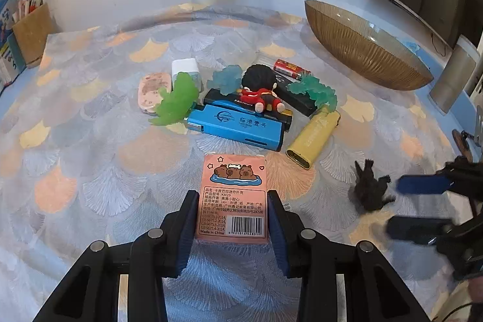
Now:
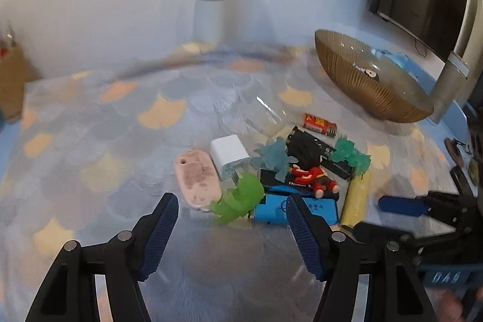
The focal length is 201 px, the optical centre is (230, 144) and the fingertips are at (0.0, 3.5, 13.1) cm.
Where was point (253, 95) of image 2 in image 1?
[230, 42]
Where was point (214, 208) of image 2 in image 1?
[157, 110]
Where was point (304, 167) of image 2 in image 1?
[254, 89]
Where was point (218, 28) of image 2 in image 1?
out of view
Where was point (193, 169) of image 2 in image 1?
[152, 82]
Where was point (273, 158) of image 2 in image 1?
[224, 79]
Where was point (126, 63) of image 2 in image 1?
[129, 18]
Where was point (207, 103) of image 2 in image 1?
[185, 44]
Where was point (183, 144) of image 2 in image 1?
[156, 71]
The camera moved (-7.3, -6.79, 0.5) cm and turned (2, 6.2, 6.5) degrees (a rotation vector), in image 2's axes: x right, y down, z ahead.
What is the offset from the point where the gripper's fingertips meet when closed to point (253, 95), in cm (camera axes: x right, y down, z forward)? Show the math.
In image 1: (230, 42)
Lens distortion: significant, but it mostly cancels in the depth
Corrected for the turn = (230, 42) rotated by (-2, -6.2, -6.5) degrees = (197, 52)
Parallax in x = 197 - 253 = -56 px
Pixels from centre = 197 - 230 = -33 px
Depth = (focal length * move right - pixels from centre * move ahead) / parallax = (201 * (-7.3) - (-33) * 0.5) / (-56) = (-1467.3 - (-16.5)) / (-56) = -1450.8 / (-56) = 25.9 cm
Right of the camera = (x - centre x) * depth / focal length = (253 - 230) * 25.9 / 201 = 3.0 cm
Down from the camera = (y - centre y) * depth / focal length = (95 - 144) * 25.9 / 201 = -6.3 cm
Offset = (right, down, depth) - fingertips = (3.0, -6.3, 25.9) - (0.0, 3.5, 13.1) = (3.0, -9.8, 12.8) cm
Between the fingers? no
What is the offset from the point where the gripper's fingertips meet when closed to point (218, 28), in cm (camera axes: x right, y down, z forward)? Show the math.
In image 1: out of view, so can't triangulate
Depth ~ 26.1 cm
Right of the camera ~ -1.8 cm
Down from the camera ~ -17.1 cm
Offset = (right, down, depth) - fingertips = (-1.8, -17.1, 26.1) - (0.0, 3.5, 13.1) = (-1.8, -20.6, 13.0) cm
Between the fingers? no
